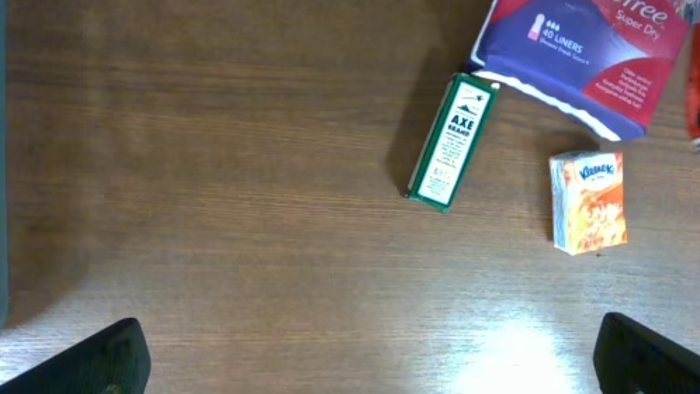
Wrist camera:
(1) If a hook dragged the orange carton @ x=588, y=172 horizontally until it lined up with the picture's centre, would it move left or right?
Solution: left
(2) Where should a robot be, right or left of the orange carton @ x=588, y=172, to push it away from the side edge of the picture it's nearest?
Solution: right
